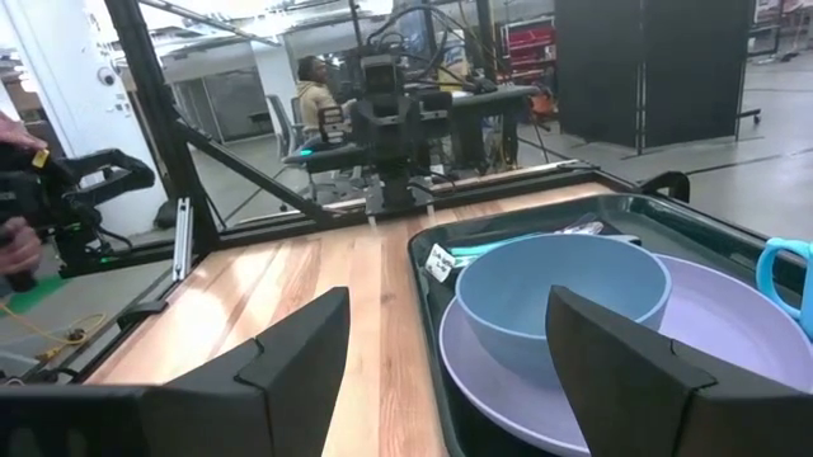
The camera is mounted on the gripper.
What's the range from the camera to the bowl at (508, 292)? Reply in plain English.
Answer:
Close to 36.8 cm.
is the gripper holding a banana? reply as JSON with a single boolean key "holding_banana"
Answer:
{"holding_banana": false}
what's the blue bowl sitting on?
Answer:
The blue bowl is sitting on a light purple plate.
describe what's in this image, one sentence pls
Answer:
A gripper's view of a wooden table with a dark bin of dishes on it, in a workshop-like room with robot arms and a person sitting in the background.
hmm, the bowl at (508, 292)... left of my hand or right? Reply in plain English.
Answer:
Right.
